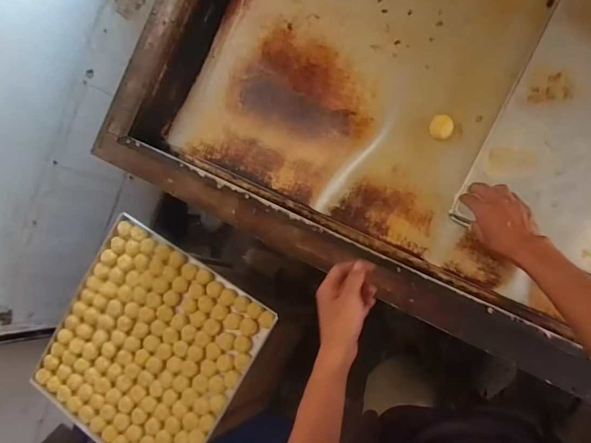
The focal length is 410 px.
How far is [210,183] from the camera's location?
772 millimetres

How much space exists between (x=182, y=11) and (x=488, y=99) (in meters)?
0.600

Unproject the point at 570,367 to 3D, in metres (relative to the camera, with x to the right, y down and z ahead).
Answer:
(0.392, 0.207, 0.528)

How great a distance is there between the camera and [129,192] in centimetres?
144.7

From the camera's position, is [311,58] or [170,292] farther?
[170,292]

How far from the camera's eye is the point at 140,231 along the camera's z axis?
1.090 m

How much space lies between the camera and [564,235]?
1.963ft

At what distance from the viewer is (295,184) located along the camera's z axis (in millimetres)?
802

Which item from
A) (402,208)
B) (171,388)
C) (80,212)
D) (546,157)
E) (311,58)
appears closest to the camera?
(546,157)

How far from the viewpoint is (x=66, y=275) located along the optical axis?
1394 mm

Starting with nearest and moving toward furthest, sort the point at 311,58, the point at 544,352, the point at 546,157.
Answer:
the point at 544,352, the point at 546,157, the point at 311,58

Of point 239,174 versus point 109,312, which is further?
point 109,312

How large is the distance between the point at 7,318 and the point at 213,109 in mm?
940

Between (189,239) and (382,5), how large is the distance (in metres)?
1.203

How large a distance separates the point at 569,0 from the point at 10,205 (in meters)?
1.328

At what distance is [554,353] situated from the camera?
0.542 meters

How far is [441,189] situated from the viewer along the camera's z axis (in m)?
0.708

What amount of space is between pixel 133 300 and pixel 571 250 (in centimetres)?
96.1

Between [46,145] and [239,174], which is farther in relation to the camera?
[46,145]

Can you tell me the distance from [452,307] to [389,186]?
24.6 cm

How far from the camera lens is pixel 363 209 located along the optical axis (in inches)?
29.31

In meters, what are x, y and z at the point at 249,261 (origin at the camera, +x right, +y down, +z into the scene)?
(-0.174, 0.164, 1.619)

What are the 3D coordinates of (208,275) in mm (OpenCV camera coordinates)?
(-206, 134, 1009)
